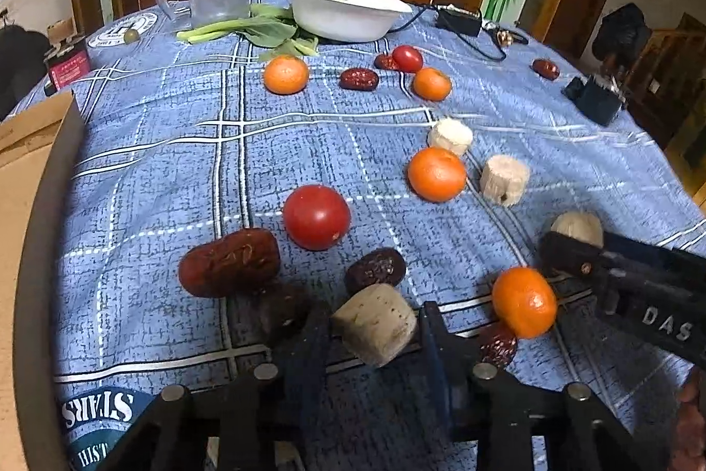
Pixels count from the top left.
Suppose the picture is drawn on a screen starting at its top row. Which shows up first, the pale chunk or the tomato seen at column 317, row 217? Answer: the tomato
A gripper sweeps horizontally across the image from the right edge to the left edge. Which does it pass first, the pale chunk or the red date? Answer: the pale chunk
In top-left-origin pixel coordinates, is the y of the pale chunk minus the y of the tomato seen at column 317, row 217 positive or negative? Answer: positive
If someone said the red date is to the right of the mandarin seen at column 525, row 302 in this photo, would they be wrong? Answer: yes
